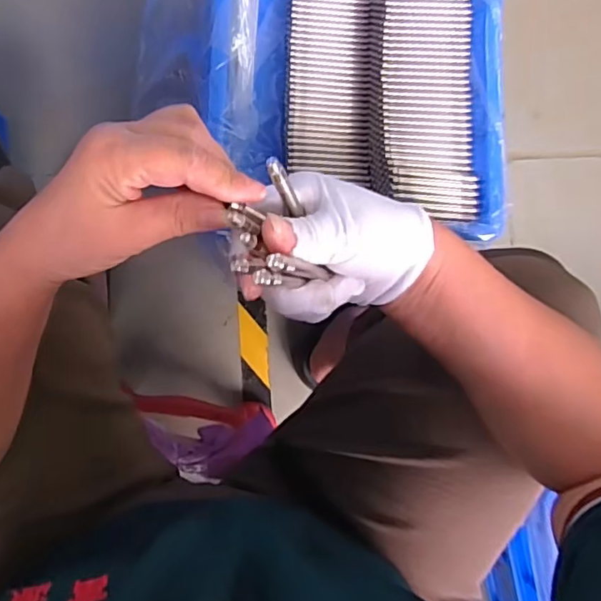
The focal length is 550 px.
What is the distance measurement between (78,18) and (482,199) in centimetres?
64.8

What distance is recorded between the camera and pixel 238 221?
0.272 m

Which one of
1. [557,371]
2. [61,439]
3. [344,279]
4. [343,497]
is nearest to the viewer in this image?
[344,279]

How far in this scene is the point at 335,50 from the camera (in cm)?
61.7

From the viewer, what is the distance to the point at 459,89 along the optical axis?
1.961ft

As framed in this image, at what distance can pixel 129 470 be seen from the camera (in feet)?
1.505

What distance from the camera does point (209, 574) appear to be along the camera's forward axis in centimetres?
26.6

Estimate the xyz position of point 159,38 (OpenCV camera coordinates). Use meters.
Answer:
(-0.166, -0.309, 0.592)

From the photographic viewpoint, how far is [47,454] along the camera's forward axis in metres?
0.390

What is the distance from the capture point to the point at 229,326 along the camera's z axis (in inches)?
32.94

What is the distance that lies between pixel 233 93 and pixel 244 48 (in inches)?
1.90

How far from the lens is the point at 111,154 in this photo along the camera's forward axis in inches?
9.70

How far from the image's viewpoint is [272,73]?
633 mm

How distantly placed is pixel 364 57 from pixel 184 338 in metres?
0.465

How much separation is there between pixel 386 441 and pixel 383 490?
0.033m

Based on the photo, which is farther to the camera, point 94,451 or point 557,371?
point 94,451

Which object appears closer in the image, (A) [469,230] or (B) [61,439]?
(B) [61,439]

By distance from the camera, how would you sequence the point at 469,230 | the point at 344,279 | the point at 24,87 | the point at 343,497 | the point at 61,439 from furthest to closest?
the point at 24,87, the point at 469,230, the point at 343,497, the point at 61,439, the point at 344,279

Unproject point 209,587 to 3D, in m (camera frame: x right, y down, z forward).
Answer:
(-0.041, 0.119, 0.253)

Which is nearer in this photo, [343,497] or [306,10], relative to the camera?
[343,497]

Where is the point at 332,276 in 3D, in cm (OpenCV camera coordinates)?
(1.7, -1.6, 32.1)

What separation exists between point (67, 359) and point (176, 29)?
0.399 meters

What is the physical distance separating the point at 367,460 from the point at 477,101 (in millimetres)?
381
